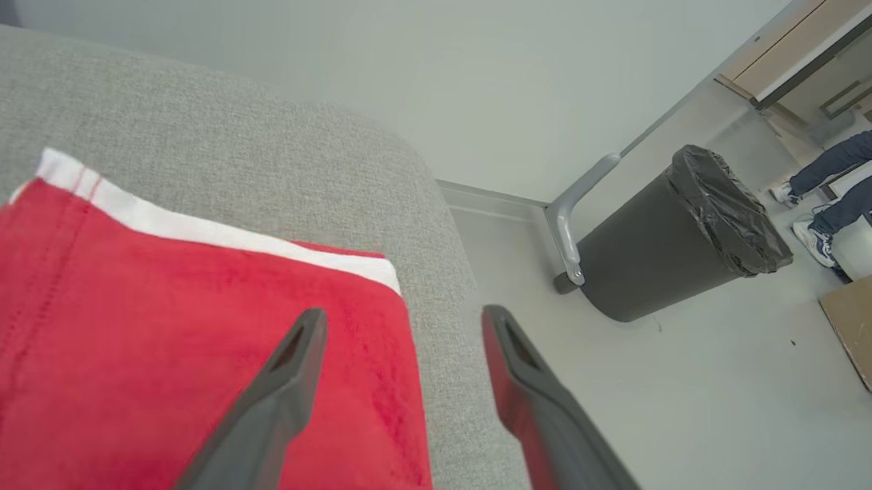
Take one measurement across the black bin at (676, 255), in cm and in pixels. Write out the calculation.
Real span ≈ 35.8 cm
Opposite edges: (606, 315), (751, 192)
Apparent span = sqrt((751 - 606)^2 + (315 - 192)^2) = 190 px
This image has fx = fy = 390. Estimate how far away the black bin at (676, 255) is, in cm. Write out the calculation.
Distance = focal length * real span / apparent span = 390 * 35.8 / 190 = 73.5 cm
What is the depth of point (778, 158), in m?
2.461
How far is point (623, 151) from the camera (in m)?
0.775
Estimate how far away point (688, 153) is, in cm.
73.0
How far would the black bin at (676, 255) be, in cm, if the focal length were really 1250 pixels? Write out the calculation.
Distance = focal length * real span / apparent span = 1250 * 35.8 / 190 = 235.5 cm
